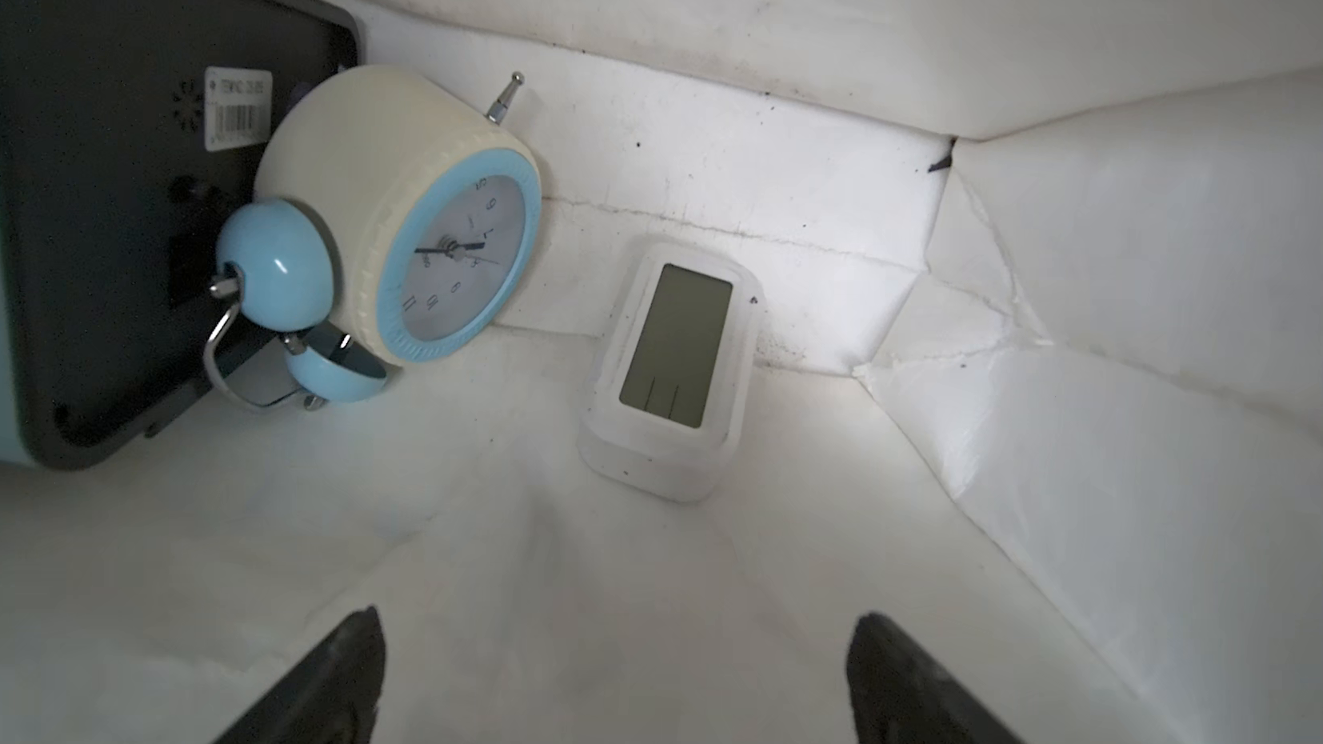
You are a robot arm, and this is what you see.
Claim one: the twin-bell alarm clock is bigger than the digital display. Claim two: the digital display is bigger than the twin-bell alarm clock. Which claim is false, claim one or claim two?
A: claim two B: claim one
Answer:
A
Counting items across the picture from one side, which side, right or left, should you count from for the digital display to be counted after the twin-bell alarm clock?
A: right B: left
Answer:
B
If the twin-bell alarm clock and the digital display were moved into a crowded drawer, which would need the smaller clear patch, the digital display or the twin-bell alarm clock?
A: the twin-bell alarm clock B: the digital display
Answer:
B
If a zoomed-in crop is centered on the twin-bell alarm clock and I want it on the digital display instead, which way do I slide the crop, right or left?
A: right B: left
Answer:
A
